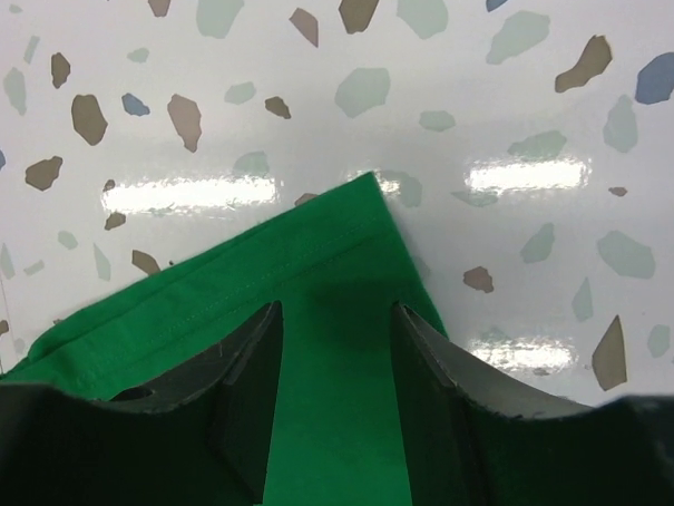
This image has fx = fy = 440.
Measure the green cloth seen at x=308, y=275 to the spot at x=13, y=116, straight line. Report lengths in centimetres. 13.3 centimeters
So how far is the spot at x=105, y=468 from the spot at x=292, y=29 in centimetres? 14.4 centimeters
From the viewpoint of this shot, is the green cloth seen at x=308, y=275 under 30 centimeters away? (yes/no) yes
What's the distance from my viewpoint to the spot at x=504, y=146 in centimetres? 14.4 centimeters
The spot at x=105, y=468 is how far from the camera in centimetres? 4.3 centimeters
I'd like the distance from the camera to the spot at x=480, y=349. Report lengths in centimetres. 15.8 centimeters
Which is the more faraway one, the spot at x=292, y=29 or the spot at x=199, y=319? the spot at x=199, y=319
